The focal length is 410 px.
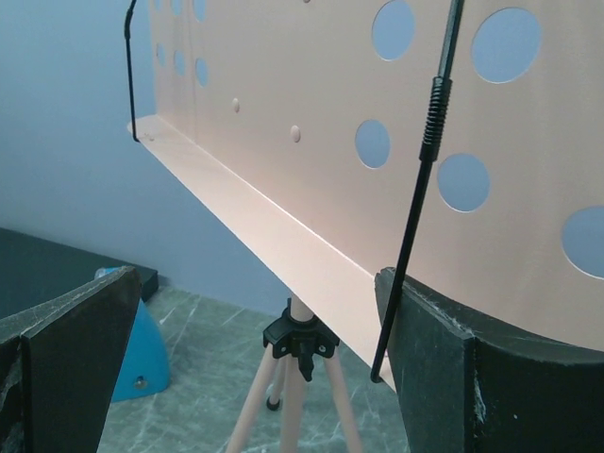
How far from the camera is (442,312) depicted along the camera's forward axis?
0.325 feet

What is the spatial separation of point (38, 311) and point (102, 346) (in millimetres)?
25

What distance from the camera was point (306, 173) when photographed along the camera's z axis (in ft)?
0.753

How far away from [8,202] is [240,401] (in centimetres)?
69.4

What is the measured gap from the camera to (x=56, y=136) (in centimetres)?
74.9

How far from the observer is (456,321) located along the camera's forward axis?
0.094 metres

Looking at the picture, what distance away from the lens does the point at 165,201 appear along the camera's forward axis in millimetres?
740

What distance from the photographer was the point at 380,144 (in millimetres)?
182

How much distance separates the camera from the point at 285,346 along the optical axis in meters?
0.340

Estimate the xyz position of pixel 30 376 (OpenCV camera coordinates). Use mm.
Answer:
(-56, 31, 80)

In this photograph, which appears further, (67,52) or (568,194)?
(67,52)

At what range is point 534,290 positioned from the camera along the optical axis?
5.50 inches

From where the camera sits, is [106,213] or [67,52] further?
[106,213]

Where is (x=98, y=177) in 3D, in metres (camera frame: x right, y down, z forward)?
(-0.394, -0.094, 0.762)

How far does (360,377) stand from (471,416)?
0.626 meters

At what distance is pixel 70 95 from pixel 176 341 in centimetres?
47.7

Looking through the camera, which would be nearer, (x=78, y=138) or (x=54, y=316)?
(x=54, y=316)
